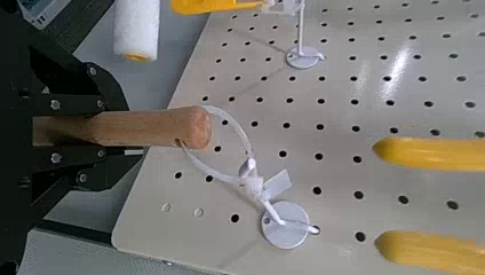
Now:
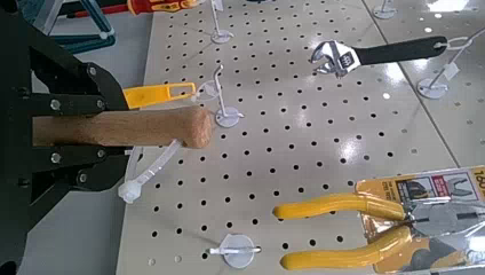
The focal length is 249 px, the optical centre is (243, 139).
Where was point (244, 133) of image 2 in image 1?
[321, 78]
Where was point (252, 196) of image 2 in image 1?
[319, 156]
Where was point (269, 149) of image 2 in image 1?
[355, 101]
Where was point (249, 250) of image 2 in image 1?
[302, 227]
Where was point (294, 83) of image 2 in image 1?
[405, 27]
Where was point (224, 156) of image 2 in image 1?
[289, 101]
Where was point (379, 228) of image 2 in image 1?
out of view
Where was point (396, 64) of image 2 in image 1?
out of view
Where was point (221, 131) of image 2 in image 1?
[291, 72]
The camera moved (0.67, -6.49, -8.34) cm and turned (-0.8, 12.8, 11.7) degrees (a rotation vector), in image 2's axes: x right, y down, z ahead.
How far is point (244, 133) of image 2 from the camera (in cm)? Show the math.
In image 1: (321, 78)
Lens distortion: small
With the camera's turn undone = (321, 78) rotated by (0.8, -12.8, -11.7) degrees = (250, 68)
Shift in y = 68 − 133 = -65 px
Pixels from centre = 68 − 139 = -71 px
Depth = (focal length × move down − pixels from centre × move ahead) / shift = (249 × (-6.49) − (-71) × (-8.34)) / (-65) = (-1616.01 − 592.14) / (-65) = -2208.15 / (-65) = 34.0 cm
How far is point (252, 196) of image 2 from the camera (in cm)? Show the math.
In image 1: (319, 156)
Lens distortion: small
With the camera's turn undone = (319, 156) rotated by (0.8, -12.8, -11.7) degrees = (263, 142)
Shift in y = 142 − 196 = -54 px
Pixels from centre = 142 − 139 = 3 px
Depth = (focal length × move down − pixels from centre × move ahead) / shift = (249 × (-6.49) − 3 × (-8.34)) / (-54) = (-1616.01 − (-25.02)) / (-54) = -1590.99 / (-54) = 29.5 cm
